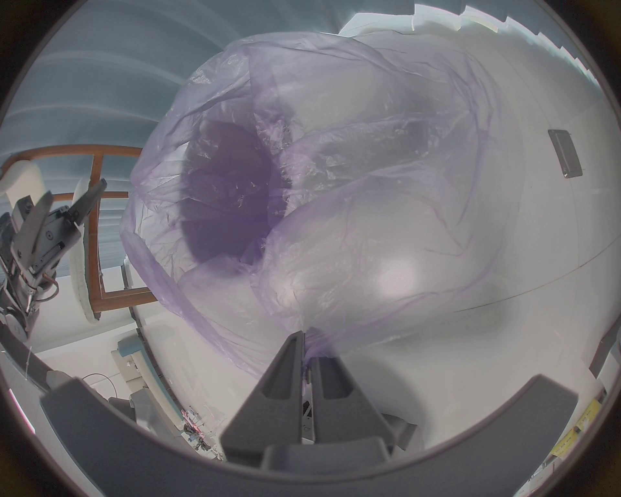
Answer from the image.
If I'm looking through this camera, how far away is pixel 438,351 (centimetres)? 27
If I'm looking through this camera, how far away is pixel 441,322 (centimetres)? 27
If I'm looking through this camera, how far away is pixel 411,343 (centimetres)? 30
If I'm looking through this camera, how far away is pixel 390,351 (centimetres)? 32
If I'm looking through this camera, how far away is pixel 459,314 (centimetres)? 25
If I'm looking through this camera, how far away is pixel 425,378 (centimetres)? 28
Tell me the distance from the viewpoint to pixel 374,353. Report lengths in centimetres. 34
